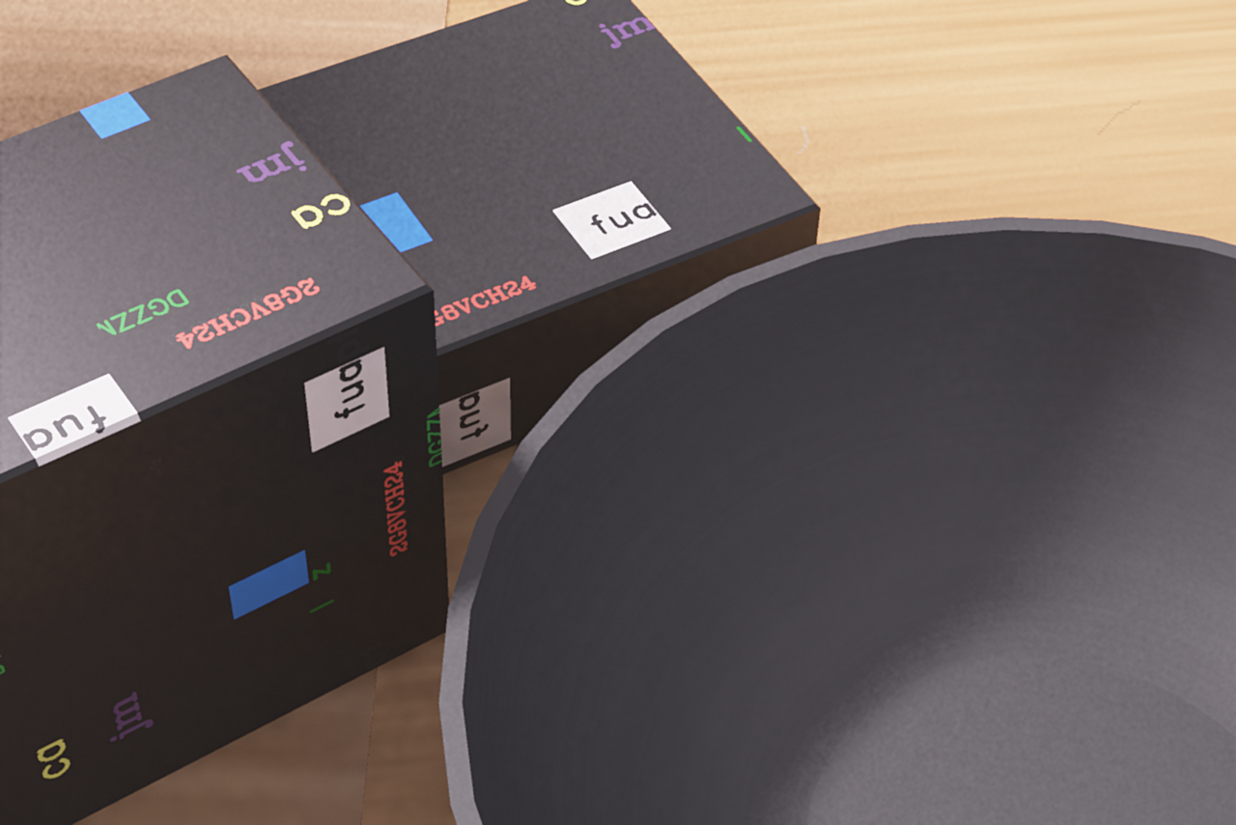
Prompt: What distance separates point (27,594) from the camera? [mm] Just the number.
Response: 307

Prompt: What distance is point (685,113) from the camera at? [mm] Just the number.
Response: 413

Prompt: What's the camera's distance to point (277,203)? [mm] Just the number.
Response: 325

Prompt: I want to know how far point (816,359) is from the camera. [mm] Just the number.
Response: 367

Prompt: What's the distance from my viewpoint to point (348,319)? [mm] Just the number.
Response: 310

